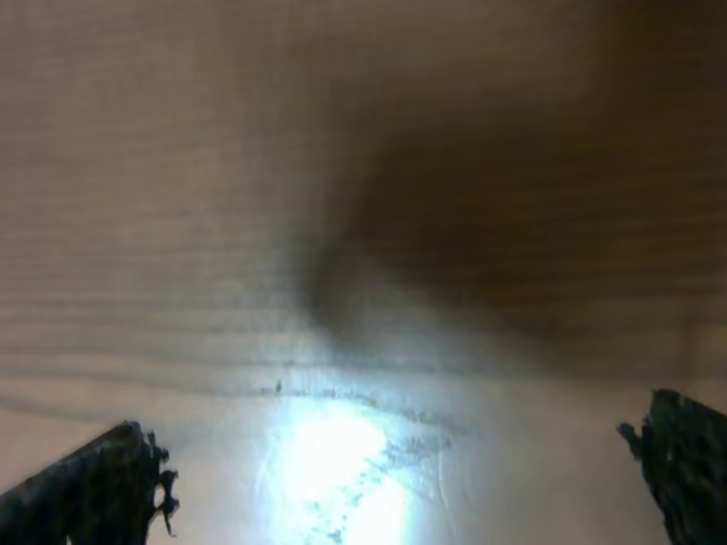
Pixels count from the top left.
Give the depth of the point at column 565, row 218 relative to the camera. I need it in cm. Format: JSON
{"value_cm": 12.6}
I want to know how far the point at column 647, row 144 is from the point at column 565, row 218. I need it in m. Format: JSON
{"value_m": 0.027}
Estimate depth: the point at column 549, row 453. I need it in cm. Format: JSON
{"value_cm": 13.1}
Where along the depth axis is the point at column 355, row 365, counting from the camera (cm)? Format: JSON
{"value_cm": 13.9}
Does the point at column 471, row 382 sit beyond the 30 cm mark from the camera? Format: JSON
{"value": false}
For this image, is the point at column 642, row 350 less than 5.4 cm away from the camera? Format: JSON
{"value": false}
